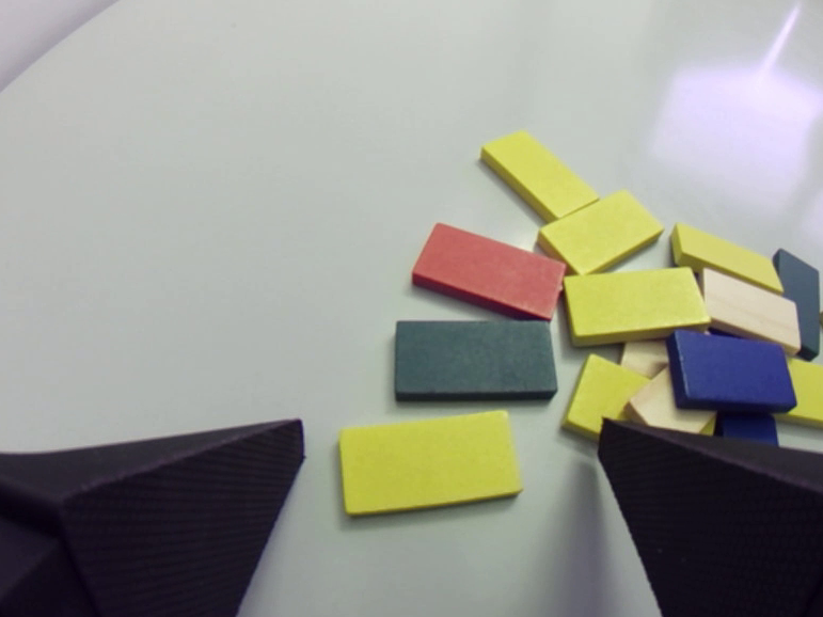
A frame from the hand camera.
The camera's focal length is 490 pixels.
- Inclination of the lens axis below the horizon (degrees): 59
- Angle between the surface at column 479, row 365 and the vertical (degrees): 88
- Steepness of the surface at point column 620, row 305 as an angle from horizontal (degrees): 9
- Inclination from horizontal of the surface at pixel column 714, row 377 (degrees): 3
